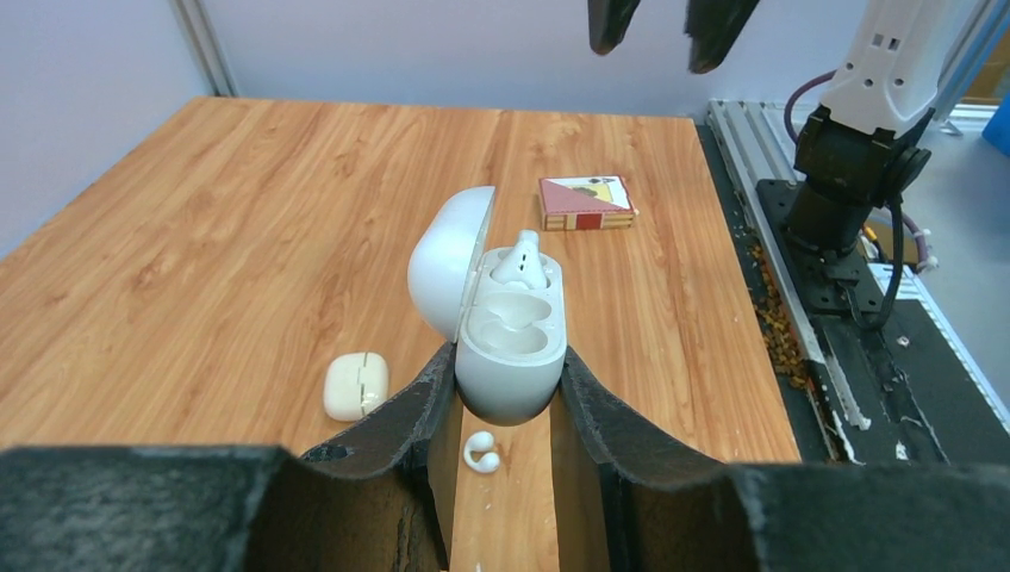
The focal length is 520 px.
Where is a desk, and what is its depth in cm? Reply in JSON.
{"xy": [238, 238], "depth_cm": 51.5}
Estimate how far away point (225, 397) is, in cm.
38.5
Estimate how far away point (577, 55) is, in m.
0.707
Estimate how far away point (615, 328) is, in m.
0.435
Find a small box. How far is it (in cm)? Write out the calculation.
Location: (586, 201)
Opposite edges: (541, 205), (630, 201)
Apparent size = √((630 - 541)² + (205 - 201)²) = 89 px
Real size ≈ 9.2 cm
Depth = focal length × real size / apparent size = 520 × 9.2 / 89 = 53.8 cm
